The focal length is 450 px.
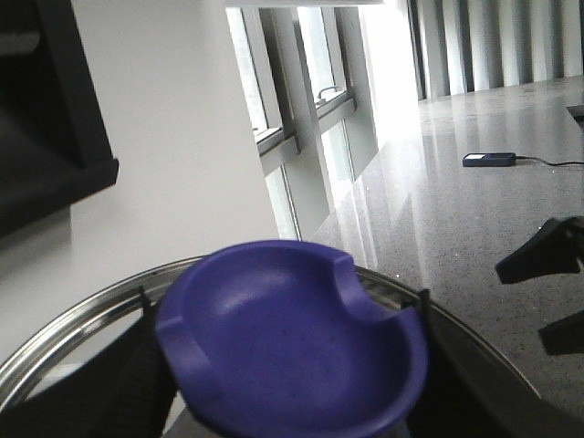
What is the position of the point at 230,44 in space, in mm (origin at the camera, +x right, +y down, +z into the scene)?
(-97, -241, 700)

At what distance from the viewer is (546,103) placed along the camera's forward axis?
168.0 cm

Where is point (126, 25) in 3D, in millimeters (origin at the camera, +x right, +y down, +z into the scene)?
(-186, -194, 504)

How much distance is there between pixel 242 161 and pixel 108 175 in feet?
1.126

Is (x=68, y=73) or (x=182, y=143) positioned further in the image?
(x=182, y=143)

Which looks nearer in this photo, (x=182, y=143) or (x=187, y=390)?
(x=187, y=390)

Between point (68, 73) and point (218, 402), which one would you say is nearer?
point (218, 402)

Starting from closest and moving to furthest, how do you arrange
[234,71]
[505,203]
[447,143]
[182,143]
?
[182,143] < [234,71] < [505,203] < [447,143]

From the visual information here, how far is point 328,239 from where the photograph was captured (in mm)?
940

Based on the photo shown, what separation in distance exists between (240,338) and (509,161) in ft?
3.803

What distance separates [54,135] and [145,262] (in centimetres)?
20.0

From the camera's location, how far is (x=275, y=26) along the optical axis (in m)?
1.541

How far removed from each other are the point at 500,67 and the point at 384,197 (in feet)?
4.942

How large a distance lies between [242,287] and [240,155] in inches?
24.56

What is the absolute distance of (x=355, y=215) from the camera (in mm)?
1030

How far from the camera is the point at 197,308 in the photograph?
0.097 m

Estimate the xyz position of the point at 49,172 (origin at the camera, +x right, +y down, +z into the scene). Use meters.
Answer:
(-0.193, -0.021, 0.358)

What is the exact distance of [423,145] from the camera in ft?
4.881

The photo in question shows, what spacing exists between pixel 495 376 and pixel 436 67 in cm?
243.6

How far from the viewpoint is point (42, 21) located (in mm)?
331

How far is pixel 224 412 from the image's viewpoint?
78 mm

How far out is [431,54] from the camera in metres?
2.285

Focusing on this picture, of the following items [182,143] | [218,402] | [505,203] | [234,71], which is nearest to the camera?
[218,402]
